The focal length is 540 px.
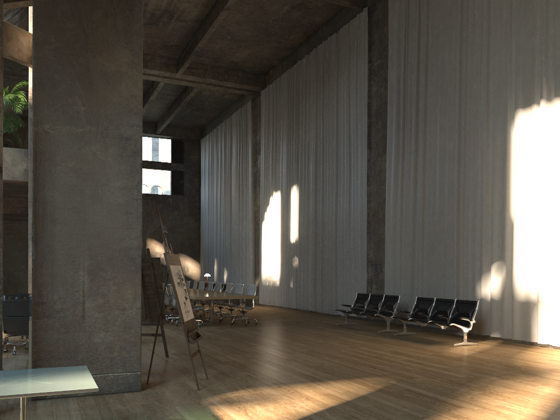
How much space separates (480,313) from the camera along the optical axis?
1073 cm

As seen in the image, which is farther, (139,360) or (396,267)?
(396,267)

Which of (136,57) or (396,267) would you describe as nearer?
(136,57)

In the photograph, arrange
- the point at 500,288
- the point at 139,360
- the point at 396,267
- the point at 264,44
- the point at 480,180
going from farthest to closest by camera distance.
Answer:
the point at 264,44, the point at 396,267, the point at 480,180, the point at 500,288, the point at 139,360

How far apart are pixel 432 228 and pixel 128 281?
833 centimetres

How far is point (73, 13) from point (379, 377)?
5406mm

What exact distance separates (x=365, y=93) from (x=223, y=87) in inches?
342

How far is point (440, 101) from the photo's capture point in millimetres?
12469

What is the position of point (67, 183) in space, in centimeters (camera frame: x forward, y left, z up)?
(566, 221, 27)

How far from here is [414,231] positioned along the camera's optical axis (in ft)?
42.5

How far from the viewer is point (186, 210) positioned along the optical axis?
30363 millimetres

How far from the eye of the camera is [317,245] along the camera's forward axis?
17435 millimetres

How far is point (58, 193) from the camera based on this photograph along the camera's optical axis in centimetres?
561

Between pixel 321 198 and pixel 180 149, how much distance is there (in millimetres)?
15297

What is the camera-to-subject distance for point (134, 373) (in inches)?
225

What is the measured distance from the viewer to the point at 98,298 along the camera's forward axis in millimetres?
5649

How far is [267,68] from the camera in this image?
72.0 ft

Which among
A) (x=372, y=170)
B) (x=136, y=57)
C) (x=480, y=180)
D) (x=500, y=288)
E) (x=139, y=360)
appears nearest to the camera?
(x=139, y=360)

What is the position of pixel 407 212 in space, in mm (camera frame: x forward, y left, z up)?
(13240, -3114, -76)

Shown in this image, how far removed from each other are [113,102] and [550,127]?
7643mm

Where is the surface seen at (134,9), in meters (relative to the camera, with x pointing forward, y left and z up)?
(6.16, 1.58, 2.16)

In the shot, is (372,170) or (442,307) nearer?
(442,307)

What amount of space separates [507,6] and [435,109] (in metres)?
2.47
